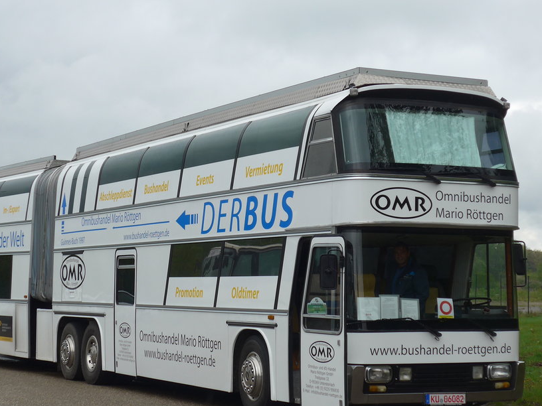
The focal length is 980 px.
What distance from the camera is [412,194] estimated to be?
10921 mm

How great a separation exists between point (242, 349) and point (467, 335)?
3107mm

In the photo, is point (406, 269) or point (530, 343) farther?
point (530, 343)

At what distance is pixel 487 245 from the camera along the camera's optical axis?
11.5 m

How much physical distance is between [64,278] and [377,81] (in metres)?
8.53

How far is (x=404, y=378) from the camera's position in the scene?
1069 cm

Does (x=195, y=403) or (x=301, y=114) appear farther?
(x=195, y=403)

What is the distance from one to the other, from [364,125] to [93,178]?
7.62 meters

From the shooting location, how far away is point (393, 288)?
428 inches

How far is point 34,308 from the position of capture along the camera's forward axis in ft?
62.6

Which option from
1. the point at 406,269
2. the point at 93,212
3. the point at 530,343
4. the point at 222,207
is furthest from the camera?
the point at 530,343

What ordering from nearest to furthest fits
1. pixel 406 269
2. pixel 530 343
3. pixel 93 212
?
pixel 406 269 → pixel 93 212 → pixel 530 343

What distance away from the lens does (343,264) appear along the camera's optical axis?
10.8 metres

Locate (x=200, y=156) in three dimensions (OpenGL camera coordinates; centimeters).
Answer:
(-102, 67, -1413)

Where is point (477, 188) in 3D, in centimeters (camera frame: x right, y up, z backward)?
(235, 16, -1128)

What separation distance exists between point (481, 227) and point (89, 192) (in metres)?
8.32

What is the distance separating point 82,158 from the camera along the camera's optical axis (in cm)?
1879

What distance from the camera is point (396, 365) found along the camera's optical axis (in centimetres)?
1065

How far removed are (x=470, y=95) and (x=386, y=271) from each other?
2.44m

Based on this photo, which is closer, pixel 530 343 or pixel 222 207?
pixel 222 207

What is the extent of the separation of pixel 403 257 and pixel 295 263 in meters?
1.37

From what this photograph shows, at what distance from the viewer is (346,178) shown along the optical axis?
10.9 metres

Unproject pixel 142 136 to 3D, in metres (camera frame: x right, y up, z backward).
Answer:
(-2.20, 1.13, -16.69)
